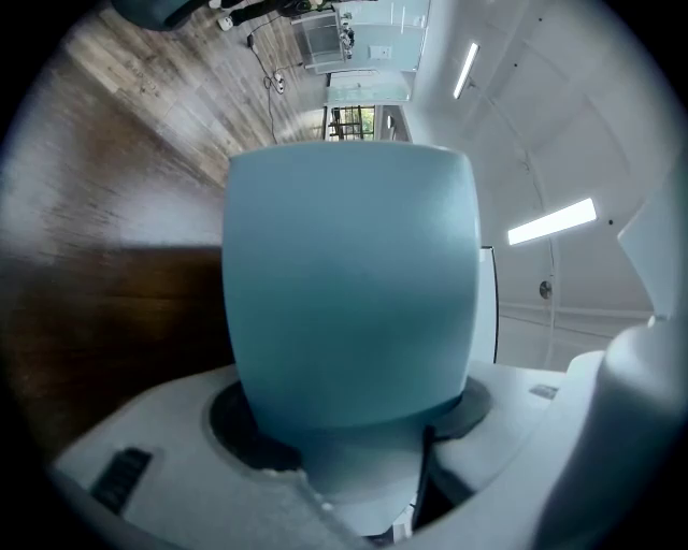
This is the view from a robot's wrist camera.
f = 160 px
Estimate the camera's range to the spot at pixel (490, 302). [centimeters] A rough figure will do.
~83 centimeters
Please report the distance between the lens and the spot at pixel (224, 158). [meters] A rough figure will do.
~0.76 meters
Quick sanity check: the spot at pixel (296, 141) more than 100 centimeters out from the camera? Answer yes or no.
yes
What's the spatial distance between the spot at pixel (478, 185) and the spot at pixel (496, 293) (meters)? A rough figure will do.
~3.66 meters
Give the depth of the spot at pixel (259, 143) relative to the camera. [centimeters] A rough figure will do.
~109 centimeters
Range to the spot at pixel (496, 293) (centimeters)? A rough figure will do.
~84 centimeters
